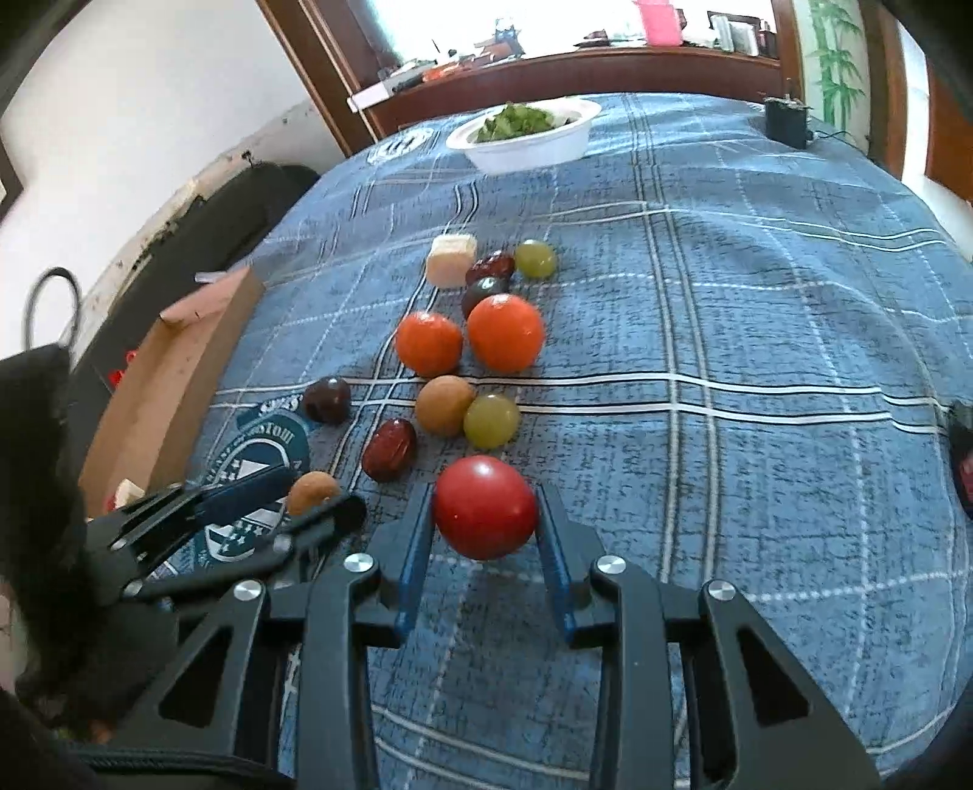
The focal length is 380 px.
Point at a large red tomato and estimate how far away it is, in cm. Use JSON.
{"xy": [484, 508], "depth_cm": 10.6}
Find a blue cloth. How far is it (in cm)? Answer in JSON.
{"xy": [758, 313], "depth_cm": 14.5}
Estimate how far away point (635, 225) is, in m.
0.210
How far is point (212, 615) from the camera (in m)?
0.053
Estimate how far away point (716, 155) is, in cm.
23.6
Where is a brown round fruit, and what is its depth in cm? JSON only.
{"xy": [444, 401], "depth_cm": 15.4}
